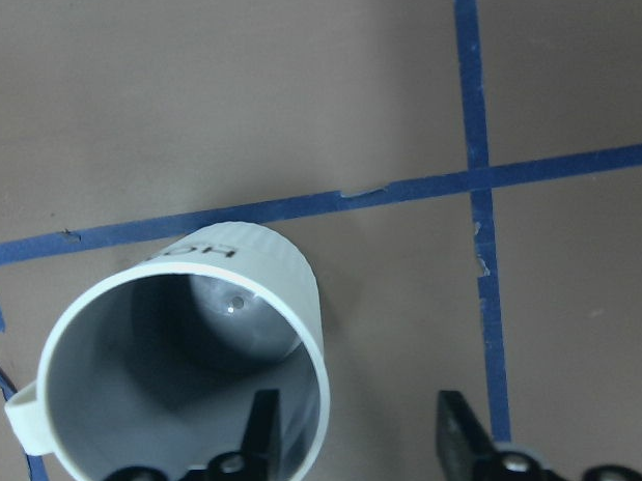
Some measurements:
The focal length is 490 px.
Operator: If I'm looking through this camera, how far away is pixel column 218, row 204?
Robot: ~22.3 cm
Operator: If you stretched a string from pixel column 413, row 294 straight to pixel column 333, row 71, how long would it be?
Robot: ~10.9 cm
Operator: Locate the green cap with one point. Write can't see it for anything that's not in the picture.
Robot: can't see it
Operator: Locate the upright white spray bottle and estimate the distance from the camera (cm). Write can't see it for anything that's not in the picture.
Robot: can't see it
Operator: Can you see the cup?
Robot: yes
